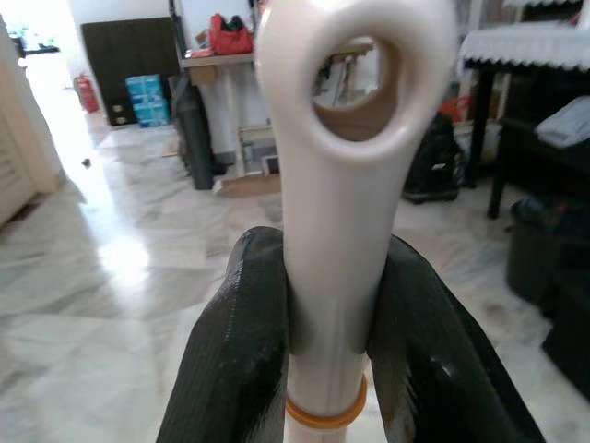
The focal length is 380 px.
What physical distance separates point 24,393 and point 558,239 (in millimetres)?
1511

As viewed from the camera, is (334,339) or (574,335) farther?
(574,335)

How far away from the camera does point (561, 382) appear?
939 millimetres

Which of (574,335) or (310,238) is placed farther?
(574,335)

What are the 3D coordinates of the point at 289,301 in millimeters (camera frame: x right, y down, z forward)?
(-2, 16, 72)

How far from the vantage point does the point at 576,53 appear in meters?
1.237

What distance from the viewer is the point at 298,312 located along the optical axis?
0.073 metres

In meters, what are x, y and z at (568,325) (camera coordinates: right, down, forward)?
(0.670, 0.265, 0.928)

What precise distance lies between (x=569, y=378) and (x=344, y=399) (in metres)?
1.127

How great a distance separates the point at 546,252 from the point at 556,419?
1.405 feet

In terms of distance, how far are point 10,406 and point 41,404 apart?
0.078 metres

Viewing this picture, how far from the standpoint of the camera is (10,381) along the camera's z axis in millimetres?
1044

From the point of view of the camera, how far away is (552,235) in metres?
1.022

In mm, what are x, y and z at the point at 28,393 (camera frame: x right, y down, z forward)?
(-739, 473, 1005)

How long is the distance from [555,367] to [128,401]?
3.673 feet

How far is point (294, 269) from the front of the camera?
71mm

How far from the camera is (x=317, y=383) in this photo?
0.287 feet

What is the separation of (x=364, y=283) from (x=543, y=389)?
3.668 ft

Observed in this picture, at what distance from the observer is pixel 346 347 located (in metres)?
0.084

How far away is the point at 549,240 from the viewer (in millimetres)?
1029
